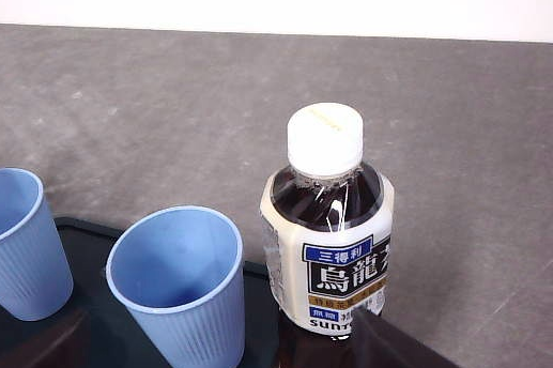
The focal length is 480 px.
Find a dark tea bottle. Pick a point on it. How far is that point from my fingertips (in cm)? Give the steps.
Where the fingertips would meet: at (223, 325), depth ~ 12.3 cm
Dark tea bottle: at (325, 204), depth ~ 20.4 cm
Ahead = object depth - fingertip depth = 20.4 - 12.3 = 8.1 cm
Right of the fingertips ~ 4.4 cm
Down from the fingertips ~ -3.1 cm
Straight-line distance = sqrt(ahead**2 + right**2 + down**2) = sqrt(8.1**2 + 4.4**2 + (-3.1)**2) = 9.7 cm
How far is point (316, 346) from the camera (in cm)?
26.3
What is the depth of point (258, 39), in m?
0.705
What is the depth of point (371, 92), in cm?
56.6
